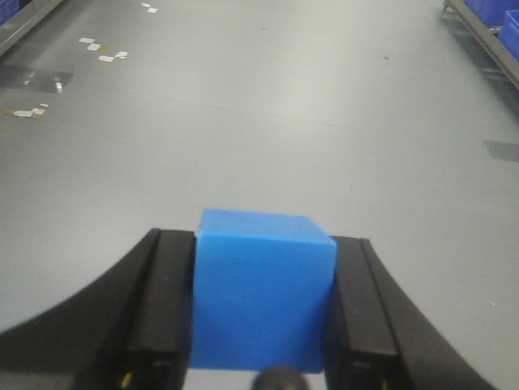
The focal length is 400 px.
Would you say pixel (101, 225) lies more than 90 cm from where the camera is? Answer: yep
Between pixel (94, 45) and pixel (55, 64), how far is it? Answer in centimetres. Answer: 25.3
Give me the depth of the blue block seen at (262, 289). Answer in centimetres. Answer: 10.3
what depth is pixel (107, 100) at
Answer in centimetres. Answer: 167.8
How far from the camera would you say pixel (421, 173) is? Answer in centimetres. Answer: 164.0
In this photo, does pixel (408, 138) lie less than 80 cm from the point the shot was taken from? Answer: nope
